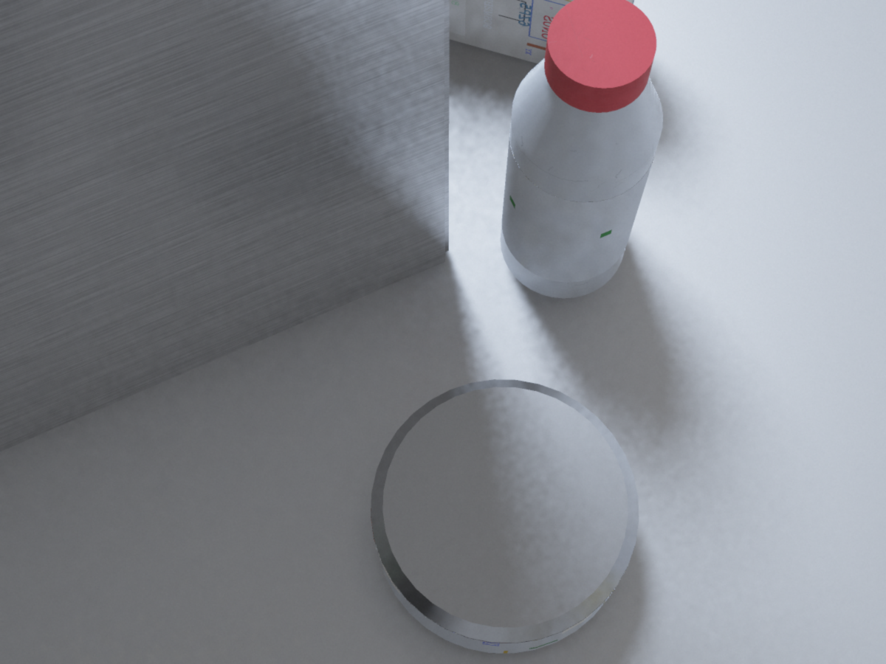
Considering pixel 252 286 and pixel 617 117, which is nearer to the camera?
pixel 617 117

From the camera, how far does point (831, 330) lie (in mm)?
463

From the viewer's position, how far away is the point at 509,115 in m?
0.494

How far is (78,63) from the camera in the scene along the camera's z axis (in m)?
0.282

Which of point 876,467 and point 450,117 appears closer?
point 876,467

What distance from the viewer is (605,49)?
1.157ft

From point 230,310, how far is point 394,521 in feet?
0.295

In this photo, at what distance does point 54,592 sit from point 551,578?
0.167m

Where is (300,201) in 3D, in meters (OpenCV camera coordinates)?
(-0.042, -0.039, 0.383)

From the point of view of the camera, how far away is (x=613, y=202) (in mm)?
399

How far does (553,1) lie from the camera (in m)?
0.462

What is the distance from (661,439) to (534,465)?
61 mm

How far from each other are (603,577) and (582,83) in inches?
5.94

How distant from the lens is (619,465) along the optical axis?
1.343 ft

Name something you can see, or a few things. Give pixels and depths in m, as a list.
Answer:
- bottle (580, 149): 0.374 m

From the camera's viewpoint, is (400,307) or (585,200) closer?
(585,200)

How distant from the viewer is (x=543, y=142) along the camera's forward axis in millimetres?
379

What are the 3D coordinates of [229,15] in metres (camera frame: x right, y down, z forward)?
(-0.048, -0.071, 0.290)
